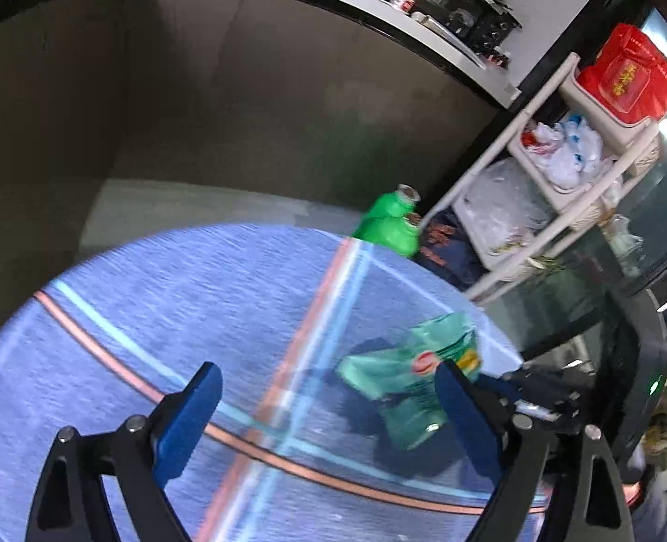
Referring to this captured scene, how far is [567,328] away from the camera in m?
0.682

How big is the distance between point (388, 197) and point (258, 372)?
31.42 inches

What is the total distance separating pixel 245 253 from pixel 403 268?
0.440ft

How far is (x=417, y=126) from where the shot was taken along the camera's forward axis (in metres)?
0.855

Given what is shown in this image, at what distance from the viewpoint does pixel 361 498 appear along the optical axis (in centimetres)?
12.1

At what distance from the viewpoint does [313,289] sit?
18.6 cm

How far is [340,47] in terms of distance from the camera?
0.588 meters

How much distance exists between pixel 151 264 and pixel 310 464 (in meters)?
0.143

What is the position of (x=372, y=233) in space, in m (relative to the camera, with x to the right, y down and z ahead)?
(0.111, -0.106, 0.803)

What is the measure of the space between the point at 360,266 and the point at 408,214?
58.0cm

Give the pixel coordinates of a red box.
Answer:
(629, 74)

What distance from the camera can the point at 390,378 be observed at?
5.32 inches

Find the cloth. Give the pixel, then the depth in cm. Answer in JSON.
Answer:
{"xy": [166, 301], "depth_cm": 13.6}

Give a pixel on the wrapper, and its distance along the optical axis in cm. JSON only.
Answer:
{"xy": [403, 374], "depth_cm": 13.4}

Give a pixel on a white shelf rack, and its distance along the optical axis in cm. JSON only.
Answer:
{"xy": [555, 171], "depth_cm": 54.0}

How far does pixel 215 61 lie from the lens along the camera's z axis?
1.767 ft

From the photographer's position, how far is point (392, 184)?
1.089m

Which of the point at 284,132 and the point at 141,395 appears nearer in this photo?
the point at 141,395

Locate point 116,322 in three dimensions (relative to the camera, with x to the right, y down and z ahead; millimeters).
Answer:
(-113, 25, 115)

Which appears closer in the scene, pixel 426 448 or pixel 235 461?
pixel 235 461

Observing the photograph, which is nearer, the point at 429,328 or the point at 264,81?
the point at 429,328
